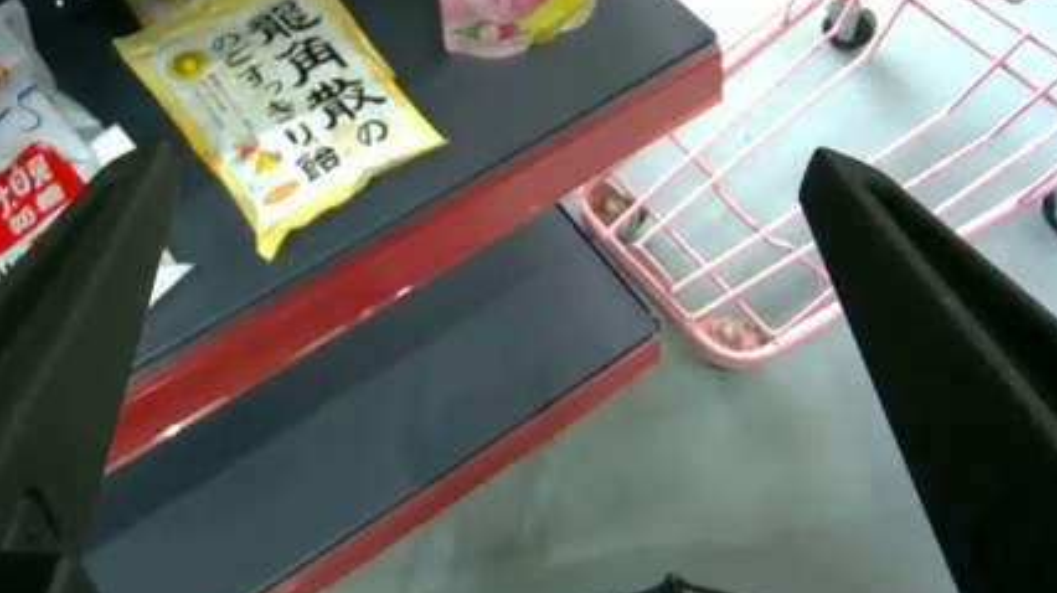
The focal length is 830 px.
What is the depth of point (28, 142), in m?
0.469
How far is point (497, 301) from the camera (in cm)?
88.6
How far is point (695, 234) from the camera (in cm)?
102.9
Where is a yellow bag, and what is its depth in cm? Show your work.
Position in the image: (261, 68)
Endpoints: (197, 150), (364, 33)
Size in the image = sqrt((364 - 197)^2 + (150 - 33)^2) = 204 px
Real size: about 13.4 cm
Distance from the camera = focal length * real size / size in the image = 830 * 13.4 / 204 = 54.5 cm
